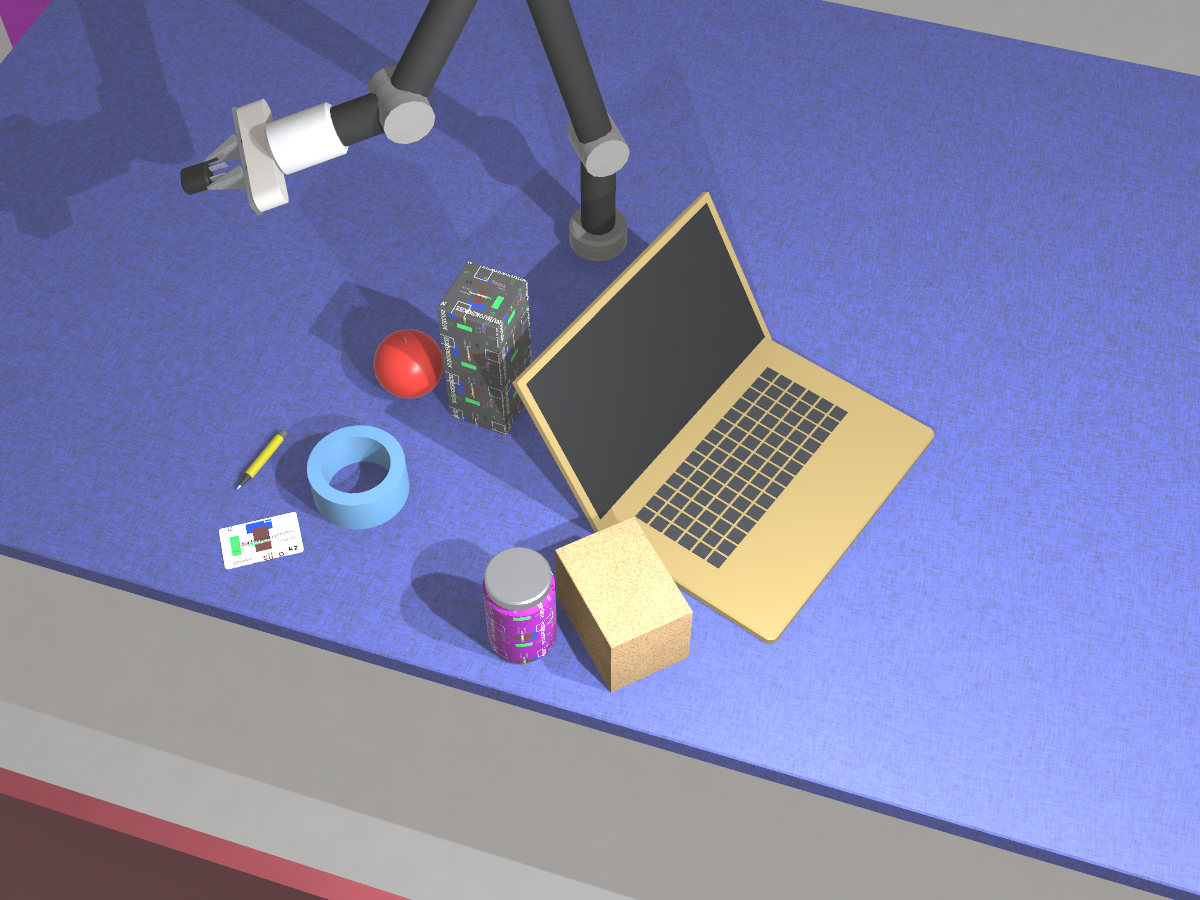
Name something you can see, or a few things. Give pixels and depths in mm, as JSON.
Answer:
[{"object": "charger", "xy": [199, 177], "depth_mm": 1623}, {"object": "laptop", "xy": [714, 430], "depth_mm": 1770}]

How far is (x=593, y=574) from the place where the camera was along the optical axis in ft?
5.12

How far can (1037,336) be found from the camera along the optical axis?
186.9 centimetres

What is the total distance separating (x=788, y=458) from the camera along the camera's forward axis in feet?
5.73

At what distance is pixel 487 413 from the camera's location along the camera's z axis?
69.34 inches

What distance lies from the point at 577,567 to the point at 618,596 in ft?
0.17

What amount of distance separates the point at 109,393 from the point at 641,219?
27.12 inches

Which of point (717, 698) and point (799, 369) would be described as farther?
point (799, 369)

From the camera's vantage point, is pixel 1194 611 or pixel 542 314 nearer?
pixel 1194 611

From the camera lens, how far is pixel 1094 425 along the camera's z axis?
5.875 ft

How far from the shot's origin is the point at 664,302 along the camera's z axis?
67.49 inches

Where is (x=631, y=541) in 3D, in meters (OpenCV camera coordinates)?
(0.032, 0.094, 1.584)

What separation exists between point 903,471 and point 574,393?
1.280ft

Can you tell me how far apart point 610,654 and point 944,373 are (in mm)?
582

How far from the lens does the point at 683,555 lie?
167.4 cm

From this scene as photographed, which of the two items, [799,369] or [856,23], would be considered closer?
[799,369]

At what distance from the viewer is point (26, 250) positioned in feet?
6.40

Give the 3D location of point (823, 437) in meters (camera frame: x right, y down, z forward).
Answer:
(0.255, -0.014, 1.765)
